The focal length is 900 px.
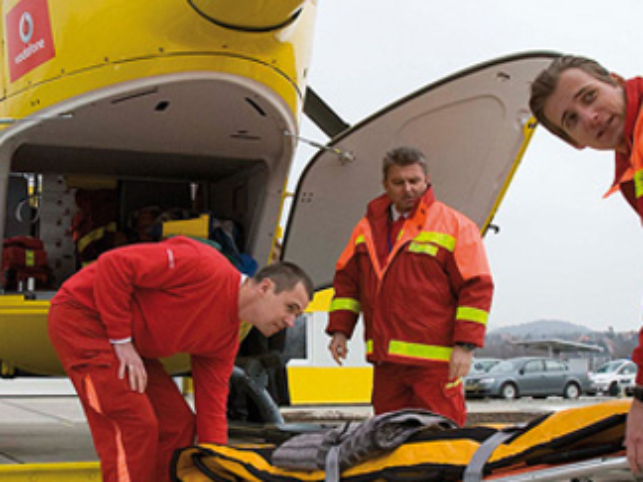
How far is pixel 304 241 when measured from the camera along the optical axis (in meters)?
5.14

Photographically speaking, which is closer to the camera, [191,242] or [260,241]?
[191,242]

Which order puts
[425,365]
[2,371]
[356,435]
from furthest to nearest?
1. [2,371]
2. [425,365]
3. [356,435]

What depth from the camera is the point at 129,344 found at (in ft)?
10.3

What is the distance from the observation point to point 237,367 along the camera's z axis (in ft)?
18.6

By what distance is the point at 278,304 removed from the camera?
10.4 ft

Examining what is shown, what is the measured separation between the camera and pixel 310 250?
5.18m

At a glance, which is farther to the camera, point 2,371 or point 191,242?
point 2,371

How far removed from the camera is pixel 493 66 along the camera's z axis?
15.6 feet

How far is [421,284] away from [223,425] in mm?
1015

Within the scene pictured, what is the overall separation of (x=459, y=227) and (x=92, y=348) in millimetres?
1646

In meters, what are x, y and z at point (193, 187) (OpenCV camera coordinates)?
(-0.83, -0.34, 5.76)

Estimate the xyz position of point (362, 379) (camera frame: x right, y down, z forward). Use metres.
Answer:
(0.86, 3.03, 19.66)

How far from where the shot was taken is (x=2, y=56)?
14.7 feet

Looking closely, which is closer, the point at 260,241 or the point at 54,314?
the point at 54,314

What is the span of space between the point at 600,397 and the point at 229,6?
25959 millimetres

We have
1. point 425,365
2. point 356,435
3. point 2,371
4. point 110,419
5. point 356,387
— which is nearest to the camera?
point 356,435

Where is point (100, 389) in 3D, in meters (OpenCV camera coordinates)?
(-0.78, 0.52, 3.11)

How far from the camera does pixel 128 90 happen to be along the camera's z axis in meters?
4.00

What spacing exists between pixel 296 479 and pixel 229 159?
2598 millimetres

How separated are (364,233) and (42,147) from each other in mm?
1938

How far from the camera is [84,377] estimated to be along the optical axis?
3143mm

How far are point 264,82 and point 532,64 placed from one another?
147cm
